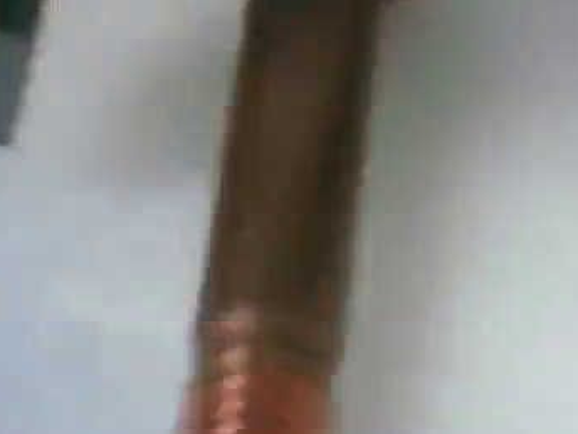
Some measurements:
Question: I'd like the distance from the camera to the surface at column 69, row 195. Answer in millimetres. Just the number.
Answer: 137

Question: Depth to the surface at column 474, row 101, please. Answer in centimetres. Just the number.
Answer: 13.3

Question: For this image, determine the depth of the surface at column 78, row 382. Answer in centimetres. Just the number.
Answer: 15.4

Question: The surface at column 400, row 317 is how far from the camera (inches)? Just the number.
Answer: 5.9

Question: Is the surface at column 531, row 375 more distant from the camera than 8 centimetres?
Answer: Yes.

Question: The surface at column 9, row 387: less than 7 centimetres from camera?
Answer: No.

